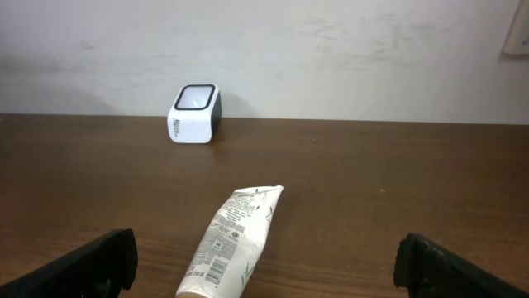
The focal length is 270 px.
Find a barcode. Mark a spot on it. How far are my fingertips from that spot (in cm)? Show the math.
Where the fingertips would meet: pixel (261, 246), depth ≈ 9.5 cm
Barcode: pixel (217, 268), depth ≈ 23.7 cm
Forward = object depth - fingertip depth = 23.7 - 9.5 = 14.2 cm
Right of the fingertips ≈ -3.9 cm
Down from the fingertips ≈ 7.2 cm
Straight-line distance = √(forward² + right² + down²) = √(14.2² + (-3.9)² + 7.2²) = 16.4 cm
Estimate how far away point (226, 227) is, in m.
0.296
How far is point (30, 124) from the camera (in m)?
0.685
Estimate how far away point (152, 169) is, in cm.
47.0
